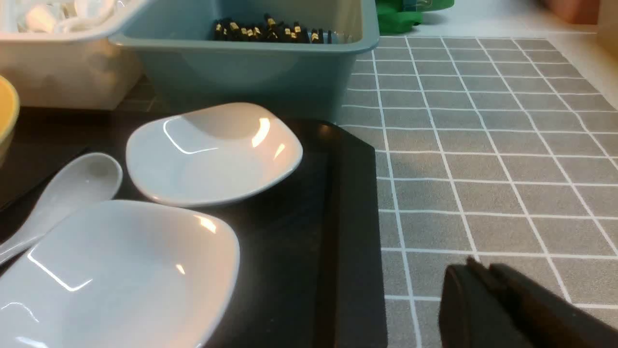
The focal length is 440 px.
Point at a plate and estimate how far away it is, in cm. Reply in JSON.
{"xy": [209, 155], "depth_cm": 36.5}
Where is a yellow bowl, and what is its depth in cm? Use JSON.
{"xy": [9, 99], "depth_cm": 28.4}
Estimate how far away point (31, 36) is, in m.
0.353
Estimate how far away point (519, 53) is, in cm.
55.3
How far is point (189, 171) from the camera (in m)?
0.348
